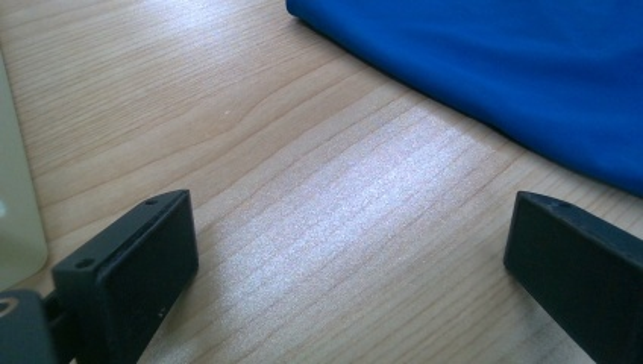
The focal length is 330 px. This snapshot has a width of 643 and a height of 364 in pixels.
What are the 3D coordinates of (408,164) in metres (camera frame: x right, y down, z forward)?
(0.030, -0.006, 0.112)

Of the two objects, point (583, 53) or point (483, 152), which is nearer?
point (483, 152)

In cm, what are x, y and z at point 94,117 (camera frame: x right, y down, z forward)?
(-8.4, -2.4, 12.2)

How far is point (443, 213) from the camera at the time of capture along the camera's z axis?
0.104 m

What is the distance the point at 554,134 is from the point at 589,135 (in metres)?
0.012

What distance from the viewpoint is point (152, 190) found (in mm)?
108

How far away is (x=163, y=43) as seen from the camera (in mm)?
140

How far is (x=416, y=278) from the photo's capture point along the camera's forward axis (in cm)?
9.5

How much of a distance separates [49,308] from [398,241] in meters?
0.083

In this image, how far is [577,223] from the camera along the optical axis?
0.213 feet

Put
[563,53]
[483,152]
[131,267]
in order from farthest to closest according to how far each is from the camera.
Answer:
[563,53]
[483,152]
[131,267]

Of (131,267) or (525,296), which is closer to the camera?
(131,267)

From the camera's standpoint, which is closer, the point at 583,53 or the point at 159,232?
the point at 159,232

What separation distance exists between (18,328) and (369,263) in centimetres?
7.7

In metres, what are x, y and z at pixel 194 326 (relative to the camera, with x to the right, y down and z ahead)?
(-0.034, 0.040, 0.090)

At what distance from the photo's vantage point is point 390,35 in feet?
0.458

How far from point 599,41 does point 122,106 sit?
0.197 meters

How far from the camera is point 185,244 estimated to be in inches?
3.15

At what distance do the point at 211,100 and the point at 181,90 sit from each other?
14 mm

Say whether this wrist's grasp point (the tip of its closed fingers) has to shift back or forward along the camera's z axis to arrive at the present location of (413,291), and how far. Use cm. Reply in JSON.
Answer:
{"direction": "back", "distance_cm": 1.9}

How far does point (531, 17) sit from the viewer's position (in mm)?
146

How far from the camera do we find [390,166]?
0.368 feet

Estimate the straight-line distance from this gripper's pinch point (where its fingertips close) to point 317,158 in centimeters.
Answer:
1.9

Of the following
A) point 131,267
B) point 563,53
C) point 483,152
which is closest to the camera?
point 131,267

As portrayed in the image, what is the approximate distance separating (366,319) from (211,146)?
0.250 ft

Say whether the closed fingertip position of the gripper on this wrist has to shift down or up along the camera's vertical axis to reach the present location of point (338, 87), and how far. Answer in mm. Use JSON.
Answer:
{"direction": "up", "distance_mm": 43}

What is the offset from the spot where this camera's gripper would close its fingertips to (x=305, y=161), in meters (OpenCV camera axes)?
(-0.016, -0.013, 0.001)
